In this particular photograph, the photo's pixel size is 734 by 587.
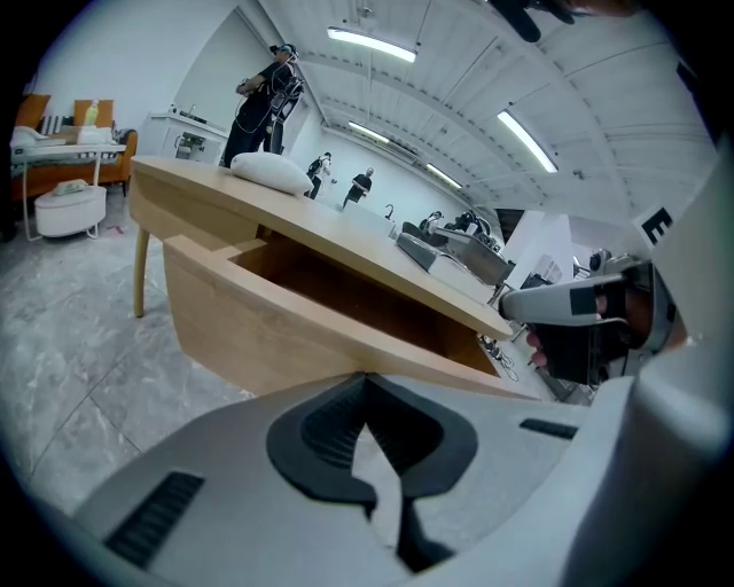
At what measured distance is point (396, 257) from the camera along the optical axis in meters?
0.280

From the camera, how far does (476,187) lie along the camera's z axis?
398.1 cm

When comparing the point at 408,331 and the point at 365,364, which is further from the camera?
the point at 408,331

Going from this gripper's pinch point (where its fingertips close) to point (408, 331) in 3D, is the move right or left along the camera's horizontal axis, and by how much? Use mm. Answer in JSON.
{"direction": "right", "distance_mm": 68}

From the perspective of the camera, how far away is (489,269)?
1.264 meters

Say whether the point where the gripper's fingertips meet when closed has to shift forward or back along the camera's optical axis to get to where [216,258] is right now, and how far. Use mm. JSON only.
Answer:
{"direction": "back", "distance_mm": 25}

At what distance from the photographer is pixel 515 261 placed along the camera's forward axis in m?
3.171

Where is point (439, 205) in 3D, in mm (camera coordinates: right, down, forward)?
(2219, -2624, 4675)

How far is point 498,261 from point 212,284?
5.470 ft

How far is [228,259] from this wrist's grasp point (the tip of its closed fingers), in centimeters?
14.6

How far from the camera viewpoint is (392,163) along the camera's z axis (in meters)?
4.309

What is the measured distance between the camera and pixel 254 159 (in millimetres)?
300

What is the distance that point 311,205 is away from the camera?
1.248 feet

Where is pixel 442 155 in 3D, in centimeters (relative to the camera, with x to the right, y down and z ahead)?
(196.8, -356.5, 358.5)

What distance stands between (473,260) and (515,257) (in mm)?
3267

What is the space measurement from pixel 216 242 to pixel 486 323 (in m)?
0.391

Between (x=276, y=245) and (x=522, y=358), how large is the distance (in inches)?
127.53

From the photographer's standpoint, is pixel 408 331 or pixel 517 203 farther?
pixel 517 203

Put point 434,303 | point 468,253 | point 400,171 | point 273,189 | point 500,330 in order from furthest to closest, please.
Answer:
1. point 400,171
2. point 468,253
3. point 273,189
4. point 500,330
5. point 434,303

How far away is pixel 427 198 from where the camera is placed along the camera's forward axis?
465.4 centimetres

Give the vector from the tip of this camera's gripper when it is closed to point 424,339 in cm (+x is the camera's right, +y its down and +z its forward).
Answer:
(9.8, 3.2, 18.9)

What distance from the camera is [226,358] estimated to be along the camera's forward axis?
10.3 cm

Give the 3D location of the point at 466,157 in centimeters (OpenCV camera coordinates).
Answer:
(236.7, -320.4, 314.8)

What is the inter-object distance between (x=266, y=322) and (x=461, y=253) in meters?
1.470

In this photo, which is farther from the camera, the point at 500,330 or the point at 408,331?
the point at 408,331

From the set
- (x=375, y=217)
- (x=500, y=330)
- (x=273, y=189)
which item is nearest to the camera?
(x=500, y=330)

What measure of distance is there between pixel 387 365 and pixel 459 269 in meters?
0.279
